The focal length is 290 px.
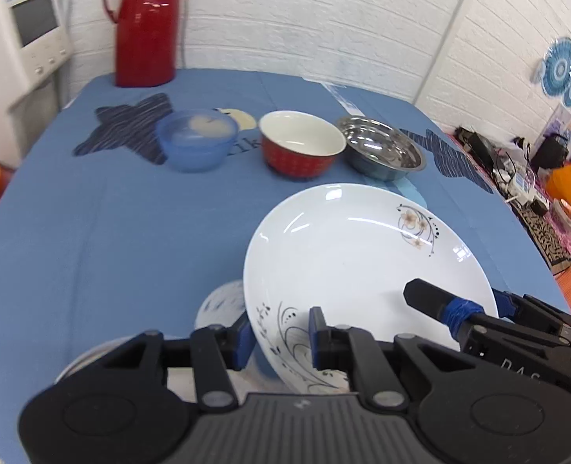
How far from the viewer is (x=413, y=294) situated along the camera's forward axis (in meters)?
0.170

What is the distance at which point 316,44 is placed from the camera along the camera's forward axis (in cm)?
60.8

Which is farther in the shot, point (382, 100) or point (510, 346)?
point (382, 100)

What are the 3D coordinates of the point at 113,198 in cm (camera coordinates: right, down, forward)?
(-19.0, -3.8, 28.2)

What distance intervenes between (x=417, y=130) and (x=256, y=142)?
1.365 ft

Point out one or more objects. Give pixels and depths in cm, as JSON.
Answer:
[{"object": "bench", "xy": [100, 237], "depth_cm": 24.6}]

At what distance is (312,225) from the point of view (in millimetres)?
201

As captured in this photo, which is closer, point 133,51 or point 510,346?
point 510,346

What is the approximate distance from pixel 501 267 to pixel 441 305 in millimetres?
297

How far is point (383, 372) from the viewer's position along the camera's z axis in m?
0.068

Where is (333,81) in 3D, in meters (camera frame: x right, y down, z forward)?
(0.122, -0.400, 0.697)

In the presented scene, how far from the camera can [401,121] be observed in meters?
0.612

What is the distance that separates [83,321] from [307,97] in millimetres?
563

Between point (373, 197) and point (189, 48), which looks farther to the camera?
point (189, 48)

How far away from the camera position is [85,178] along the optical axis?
0.957ft

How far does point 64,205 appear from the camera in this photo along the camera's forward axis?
259mm

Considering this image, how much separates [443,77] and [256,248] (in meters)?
0.887

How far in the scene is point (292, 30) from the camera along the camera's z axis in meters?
0.573
